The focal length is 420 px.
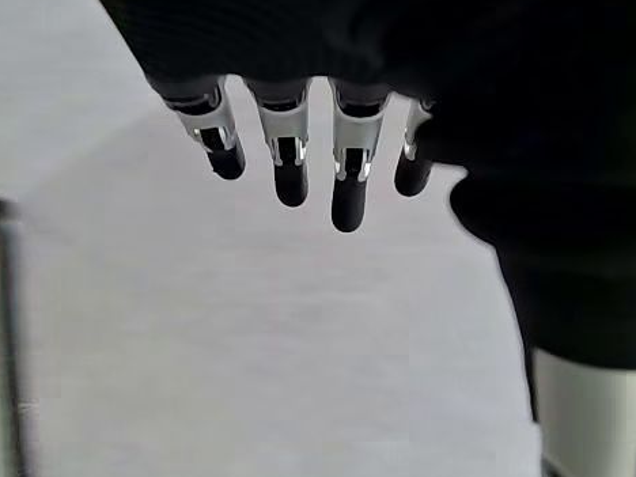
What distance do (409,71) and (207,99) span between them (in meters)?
0.066

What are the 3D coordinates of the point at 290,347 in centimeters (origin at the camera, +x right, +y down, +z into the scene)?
(-4.5, 17.3, 65.3)

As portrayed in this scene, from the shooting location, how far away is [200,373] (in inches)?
26.68

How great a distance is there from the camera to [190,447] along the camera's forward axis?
2.061ft

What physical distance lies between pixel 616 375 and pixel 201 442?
67.3 centimetres

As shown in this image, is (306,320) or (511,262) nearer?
(511,262)

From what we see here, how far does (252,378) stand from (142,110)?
678 millimetres

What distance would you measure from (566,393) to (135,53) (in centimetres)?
9.2

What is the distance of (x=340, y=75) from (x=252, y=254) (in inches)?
27.04

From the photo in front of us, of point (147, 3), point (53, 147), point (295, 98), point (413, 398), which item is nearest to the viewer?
point (147, 3)

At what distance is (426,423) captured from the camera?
551mm

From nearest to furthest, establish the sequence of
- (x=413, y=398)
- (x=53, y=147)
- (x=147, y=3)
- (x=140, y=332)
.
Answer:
(x=147, y=3) → (x=413, y=398) → (x=140, y=332) → (x=53, y=147)

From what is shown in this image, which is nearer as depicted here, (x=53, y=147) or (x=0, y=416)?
(x=0, y=416)

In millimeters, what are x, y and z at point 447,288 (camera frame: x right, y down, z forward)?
(194, 77, 623)

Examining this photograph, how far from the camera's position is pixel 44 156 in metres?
1.013

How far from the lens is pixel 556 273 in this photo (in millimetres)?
69

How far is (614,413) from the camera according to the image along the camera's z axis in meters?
0.065

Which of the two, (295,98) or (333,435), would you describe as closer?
(295,98)

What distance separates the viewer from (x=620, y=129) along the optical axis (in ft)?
0.182

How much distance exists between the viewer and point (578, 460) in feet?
0.233

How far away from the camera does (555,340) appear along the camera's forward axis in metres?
0.070

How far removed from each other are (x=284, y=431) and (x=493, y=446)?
0.943ft

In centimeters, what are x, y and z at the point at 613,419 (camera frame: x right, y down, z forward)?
(4.8, 3.0, 6.5)
